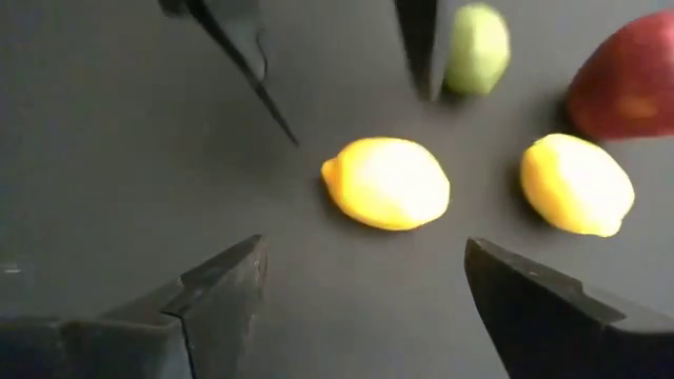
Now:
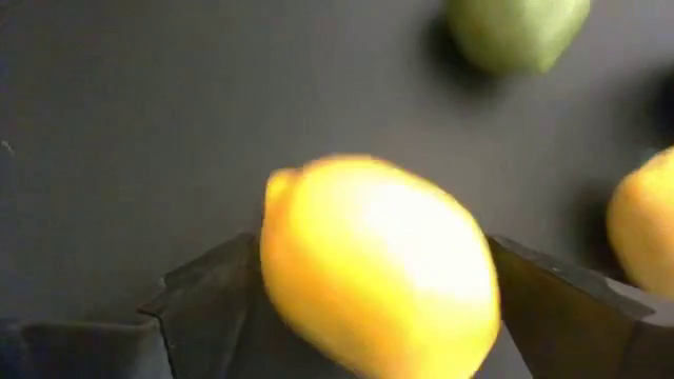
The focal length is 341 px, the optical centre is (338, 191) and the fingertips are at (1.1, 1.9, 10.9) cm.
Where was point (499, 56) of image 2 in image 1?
[464, 86]
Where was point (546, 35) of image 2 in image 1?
[487, 74]
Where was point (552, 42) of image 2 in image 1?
[490, 78]
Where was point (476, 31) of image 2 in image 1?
[452, 73]
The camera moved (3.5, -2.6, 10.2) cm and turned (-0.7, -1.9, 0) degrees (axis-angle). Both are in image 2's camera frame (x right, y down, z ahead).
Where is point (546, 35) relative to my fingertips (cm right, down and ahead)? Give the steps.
Same point in image 1: (487, 74)
Lens distortion: small
Corrected for the turn = (487, 74) rotated by (0.7, 1.9, 0) degrees = (501, 67)
Parallax in x = 501 − 546 = -45 px
Pixels from centre = 501 − 338 = 163 px
Depth = (focal length × move right − pixels from centre × move ahead) ÷ parallax = (341 × 3.5 − 163 × 10.2) ÷ (-45) = (1193.5 − 1662.6) ÷ (-45) = -469.1 ÷ (-45) = 10.4 cm
Right of the camera = (x − centre x) × depth ÷ focal length = (546 − 338) × 10.4 ÷ 341 = 6.3 cm
Down from the camera = (y − centre y) × depth ÷ focal length = (35 − 191) × 10.4 ÷ 341 = -4.8 cm
From the fingertips = (right, down, depth) − fingertips = (6.3, -4.8, 10.4) − (1.1, 1.9, 10.9) = (5.2, -6.7, -0.5) cm
Between the fingers? no
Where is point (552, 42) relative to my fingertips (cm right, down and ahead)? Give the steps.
Same point in image 1: (490, 78)
Lens distortion: small
Corrected for the turn = (490, 78) rotated by (0.7, 1.9, 0) degrees = (504, 72)
Parallax in x = 504 − 552 = -48 px
Pixels from centre = 504 − 338 = 166 px
Depth = (focal length × move right − pixels from centre × move ahead) ÷ parallax = (341 × 3.5 − 166 × 10.2) ÷ (-48) = (1193.5 − 1693.2) ÷ (-48) = -499.7 ÷ (-48) = 10.4 cm
Right of the camera = (x − centre x) × depth ÷ focal length = (552 − 338) × 10.4 ÷ 341 = 6.5 cm
Down from the camera = (y − centre y) × depth ÷ focal length = (42 − 191) × 10.4 ÷ 341 = -4.5 cm
From the fingertips = (right, down, depth) − fingertips = (6.5, -4.5, 10.4) − (1.1, 1.9, 10.9) = (5.4, -6.4, -0.5) cm
Between the fingers? no
